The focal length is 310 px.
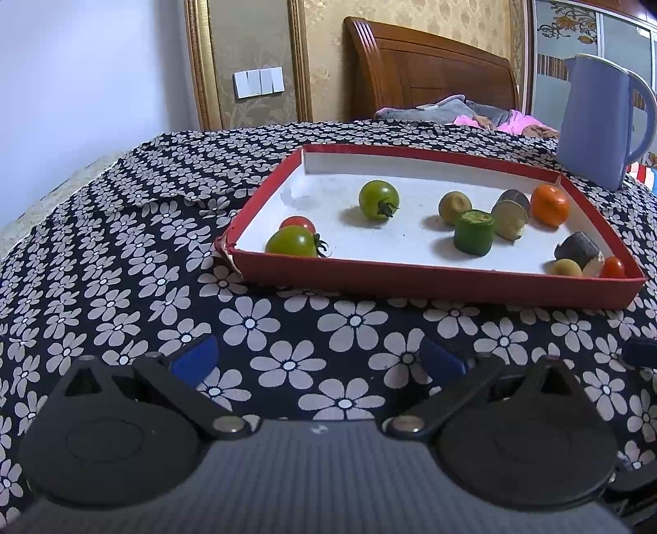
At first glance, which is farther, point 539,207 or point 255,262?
point 539,207

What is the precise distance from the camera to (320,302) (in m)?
0.181

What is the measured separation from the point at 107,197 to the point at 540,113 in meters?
3.687

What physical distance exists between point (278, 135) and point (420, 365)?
0.486m

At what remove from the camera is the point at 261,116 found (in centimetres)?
92.6

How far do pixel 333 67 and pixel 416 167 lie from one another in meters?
0.974

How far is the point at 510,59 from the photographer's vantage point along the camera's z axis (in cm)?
178.5

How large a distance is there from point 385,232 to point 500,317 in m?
0.114

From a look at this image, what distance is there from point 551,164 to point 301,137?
0.451 m

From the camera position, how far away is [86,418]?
4.9cm

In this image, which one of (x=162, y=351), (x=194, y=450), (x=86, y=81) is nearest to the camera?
(x=194, y=450)

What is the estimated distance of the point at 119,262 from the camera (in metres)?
0.234

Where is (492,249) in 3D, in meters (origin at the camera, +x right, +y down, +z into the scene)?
(0.139, -0.009, 0.216)

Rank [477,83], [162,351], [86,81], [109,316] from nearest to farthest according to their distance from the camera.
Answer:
1. [162,351]
2. [109,316]
3. [86,81]
4. [477,83]

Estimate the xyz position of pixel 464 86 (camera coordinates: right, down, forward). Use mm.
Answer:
(838, -1002, 1403)

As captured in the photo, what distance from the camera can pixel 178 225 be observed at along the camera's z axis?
11.04 inches

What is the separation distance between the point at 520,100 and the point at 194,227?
3069 millimetres

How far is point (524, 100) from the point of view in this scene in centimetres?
220.3

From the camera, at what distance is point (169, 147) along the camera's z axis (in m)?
0.561

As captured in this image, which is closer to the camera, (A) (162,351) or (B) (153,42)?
(A) (162,351)

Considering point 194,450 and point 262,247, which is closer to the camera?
point 194,450

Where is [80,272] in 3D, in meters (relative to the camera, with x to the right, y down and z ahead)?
(-0.228, 0.010, 0.228)

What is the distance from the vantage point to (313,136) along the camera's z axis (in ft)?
1.632
